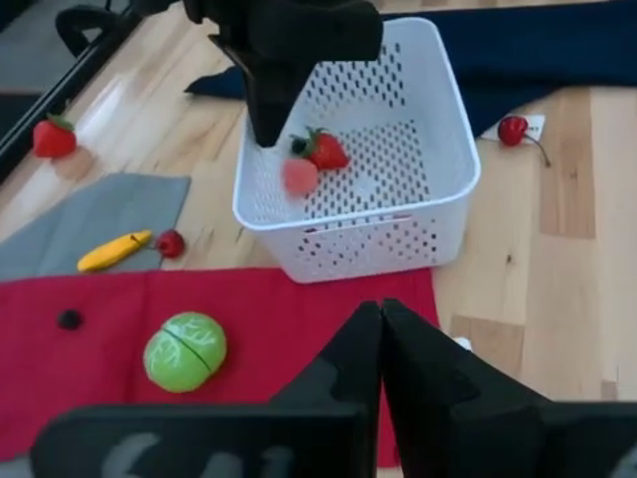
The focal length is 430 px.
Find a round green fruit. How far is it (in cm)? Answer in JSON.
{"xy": [187, 347], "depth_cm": 26.9}
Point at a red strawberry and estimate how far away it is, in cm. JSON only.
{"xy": [55, 138], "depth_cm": 45.4}
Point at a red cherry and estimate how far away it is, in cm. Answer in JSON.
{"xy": [169, 240], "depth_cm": 35.7}
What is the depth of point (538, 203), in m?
0.326
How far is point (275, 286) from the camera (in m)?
0.320
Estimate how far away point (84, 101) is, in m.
0.527
